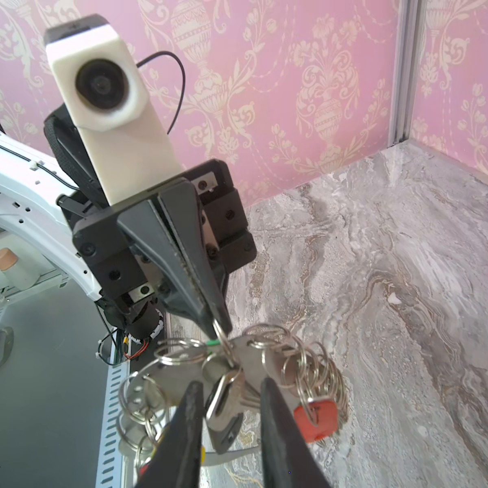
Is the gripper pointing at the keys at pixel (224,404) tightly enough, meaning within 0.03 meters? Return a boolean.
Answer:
True
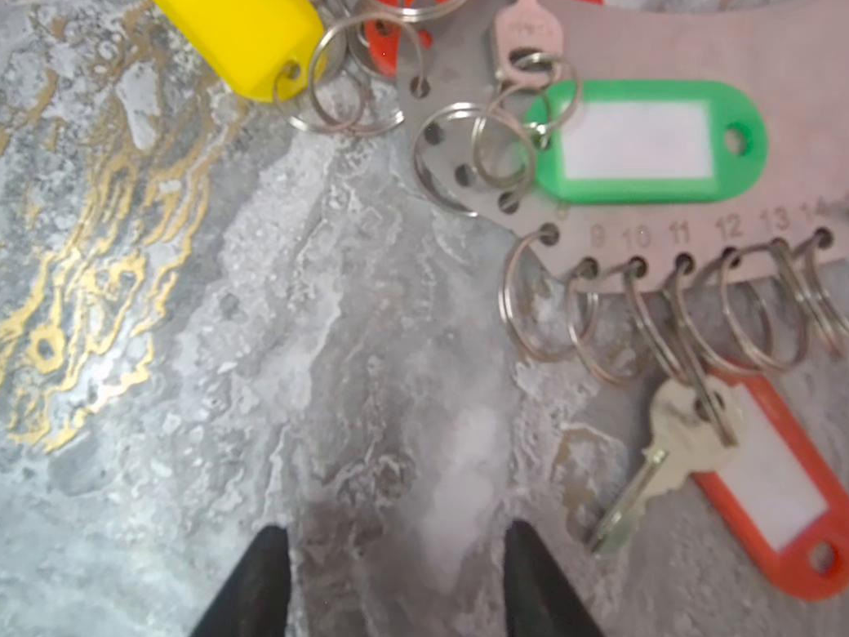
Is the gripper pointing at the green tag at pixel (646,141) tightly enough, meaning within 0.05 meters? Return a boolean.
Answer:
False
